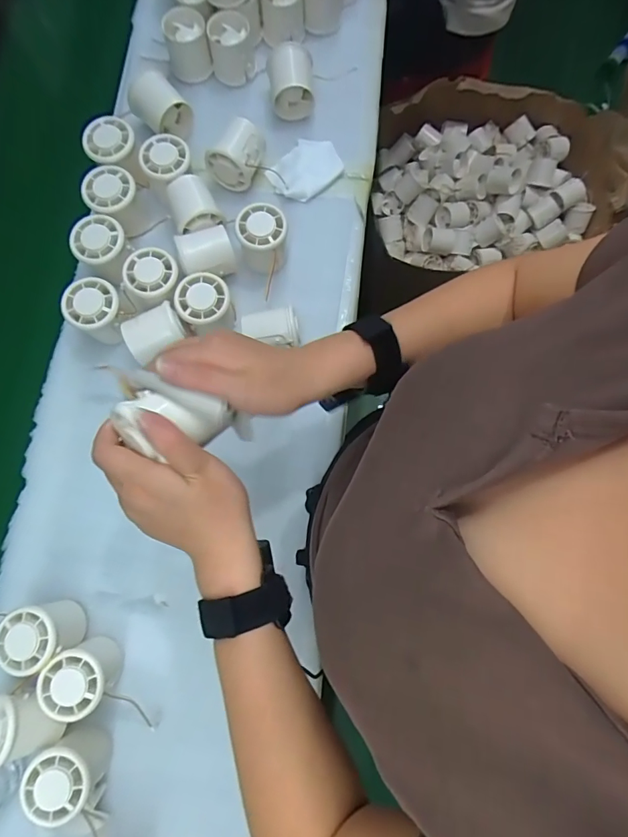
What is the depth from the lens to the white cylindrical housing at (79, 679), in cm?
41.0
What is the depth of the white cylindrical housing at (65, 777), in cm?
39.4
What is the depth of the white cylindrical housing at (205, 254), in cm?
49.2
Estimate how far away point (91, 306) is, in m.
0.449
